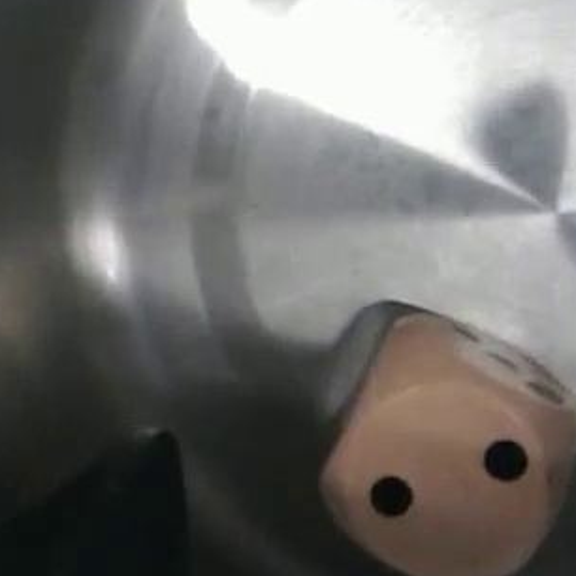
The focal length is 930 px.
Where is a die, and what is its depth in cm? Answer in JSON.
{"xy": [450, 462], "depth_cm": 11.9}
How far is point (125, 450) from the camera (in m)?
0.107
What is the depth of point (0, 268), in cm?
12.5
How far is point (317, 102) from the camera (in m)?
0.144
